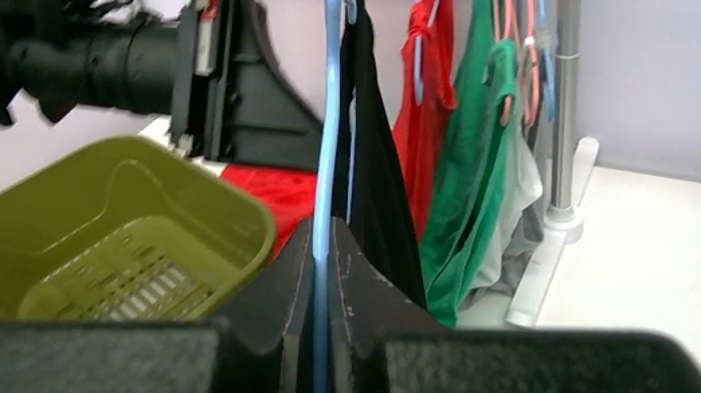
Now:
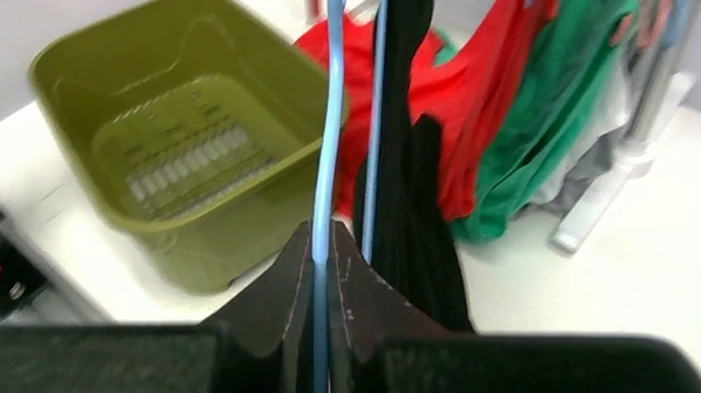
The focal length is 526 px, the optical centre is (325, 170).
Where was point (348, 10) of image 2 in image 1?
hidden
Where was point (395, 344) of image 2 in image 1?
on the gripper
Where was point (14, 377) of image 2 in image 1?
on the gripper
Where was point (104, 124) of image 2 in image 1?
[32, 286]
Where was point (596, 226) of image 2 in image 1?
[547, 297]
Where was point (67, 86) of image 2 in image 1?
out of view
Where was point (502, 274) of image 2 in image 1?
hidden
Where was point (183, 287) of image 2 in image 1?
out of view
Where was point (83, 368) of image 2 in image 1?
on the gripper
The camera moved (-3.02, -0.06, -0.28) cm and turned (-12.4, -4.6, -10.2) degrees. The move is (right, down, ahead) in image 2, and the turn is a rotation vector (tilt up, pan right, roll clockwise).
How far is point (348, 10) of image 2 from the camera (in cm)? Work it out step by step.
In image 1: hidden, so can't triangulate
Estimated depth: about 93.7 cm
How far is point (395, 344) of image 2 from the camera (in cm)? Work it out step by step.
In image 1: it moves with the camera, so can't triangulate
Estimated depth: about 3.4 cm
